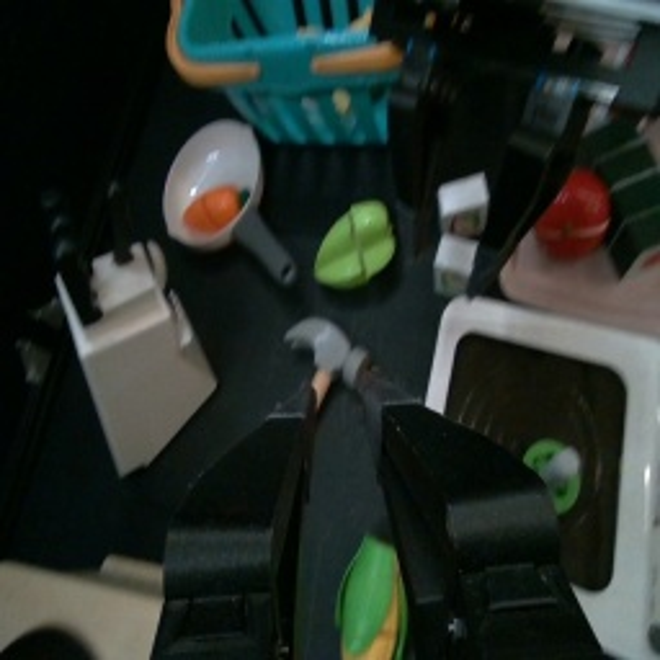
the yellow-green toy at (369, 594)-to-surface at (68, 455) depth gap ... 16.3 centimetres
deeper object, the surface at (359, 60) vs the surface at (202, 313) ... The surface at (202, 313)
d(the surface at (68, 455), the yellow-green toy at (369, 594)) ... 34.7 centimetres
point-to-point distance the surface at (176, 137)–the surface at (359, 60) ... 30.7 centimetres
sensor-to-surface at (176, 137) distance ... 51.4 centimetres
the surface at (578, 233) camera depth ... 29.9 centimetres
